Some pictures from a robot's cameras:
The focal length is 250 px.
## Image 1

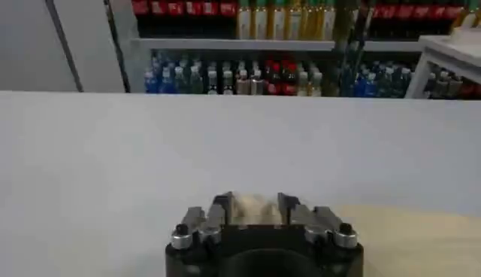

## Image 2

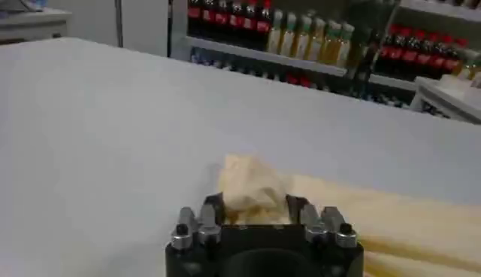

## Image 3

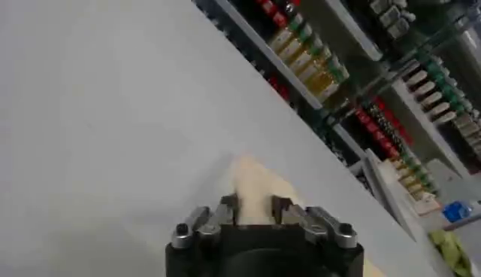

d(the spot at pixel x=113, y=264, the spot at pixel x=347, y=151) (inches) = 63.8
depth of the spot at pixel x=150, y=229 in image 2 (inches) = 7.8
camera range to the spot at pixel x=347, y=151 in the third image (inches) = 61.8
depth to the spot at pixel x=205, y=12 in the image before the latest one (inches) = 48.8
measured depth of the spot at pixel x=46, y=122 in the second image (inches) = 11.7
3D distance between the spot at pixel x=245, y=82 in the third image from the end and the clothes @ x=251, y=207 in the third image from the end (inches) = 38.9
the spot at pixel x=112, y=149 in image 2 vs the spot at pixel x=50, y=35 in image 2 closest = spot at pixel x=112, y=149 in image 2
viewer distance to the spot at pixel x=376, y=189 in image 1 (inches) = 9.9
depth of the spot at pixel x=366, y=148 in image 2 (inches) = 15.3
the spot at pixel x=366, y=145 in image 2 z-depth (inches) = 15.8
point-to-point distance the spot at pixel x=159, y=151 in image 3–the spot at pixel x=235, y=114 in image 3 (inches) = 6.2
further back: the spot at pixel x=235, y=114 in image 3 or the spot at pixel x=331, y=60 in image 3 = spot at pixel x=331, y=60 in image 3
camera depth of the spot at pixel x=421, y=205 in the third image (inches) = 44.0
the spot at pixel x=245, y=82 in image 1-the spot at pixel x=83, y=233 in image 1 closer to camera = spot at pixel x=83, y=233 in image 1
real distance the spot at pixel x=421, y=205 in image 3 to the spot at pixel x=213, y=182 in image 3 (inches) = 49.4
